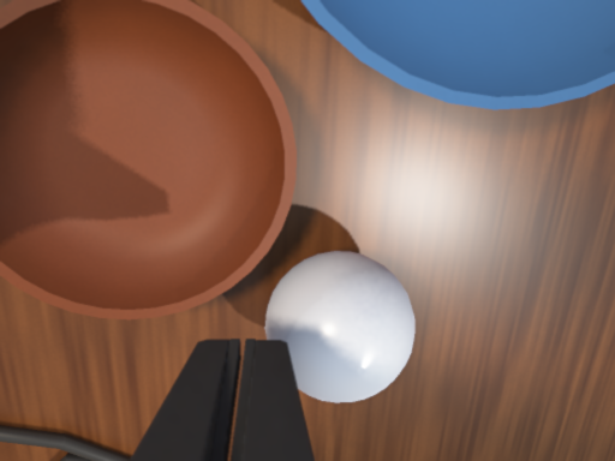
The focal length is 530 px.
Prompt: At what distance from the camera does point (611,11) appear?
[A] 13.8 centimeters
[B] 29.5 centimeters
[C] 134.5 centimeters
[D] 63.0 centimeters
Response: [A]

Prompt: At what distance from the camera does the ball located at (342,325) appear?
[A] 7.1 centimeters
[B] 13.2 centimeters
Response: [B]

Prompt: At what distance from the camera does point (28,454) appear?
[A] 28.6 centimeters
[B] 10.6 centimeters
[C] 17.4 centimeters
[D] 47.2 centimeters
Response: [C]

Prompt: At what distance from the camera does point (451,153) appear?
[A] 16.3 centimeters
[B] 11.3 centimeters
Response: [A]

